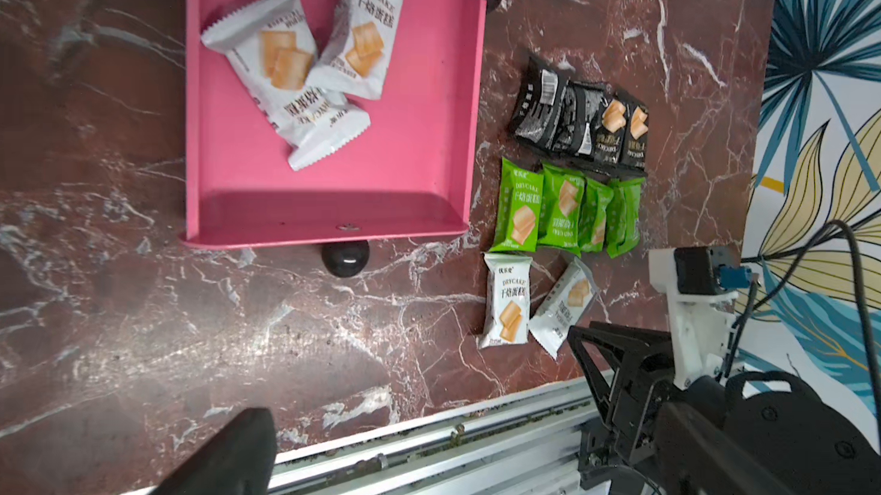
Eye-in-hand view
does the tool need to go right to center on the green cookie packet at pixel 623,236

Yes.

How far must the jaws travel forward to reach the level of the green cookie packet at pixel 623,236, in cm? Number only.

31.0

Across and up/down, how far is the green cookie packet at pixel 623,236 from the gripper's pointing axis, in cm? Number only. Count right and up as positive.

(17.5, -14.9)

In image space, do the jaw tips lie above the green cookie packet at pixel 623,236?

No.

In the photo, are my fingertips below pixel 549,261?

Yes.

